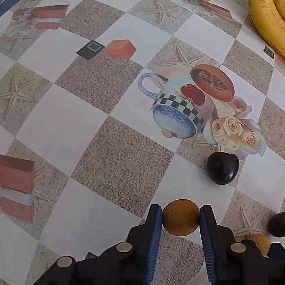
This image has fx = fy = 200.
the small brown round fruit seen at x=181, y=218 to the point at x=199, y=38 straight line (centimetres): 20
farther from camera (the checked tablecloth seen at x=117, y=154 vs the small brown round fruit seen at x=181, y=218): checked tablecloth
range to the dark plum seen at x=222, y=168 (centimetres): 15
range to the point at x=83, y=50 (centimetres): 18
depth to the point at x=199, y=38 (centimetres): 21
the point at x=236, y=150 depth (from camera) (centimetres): 18
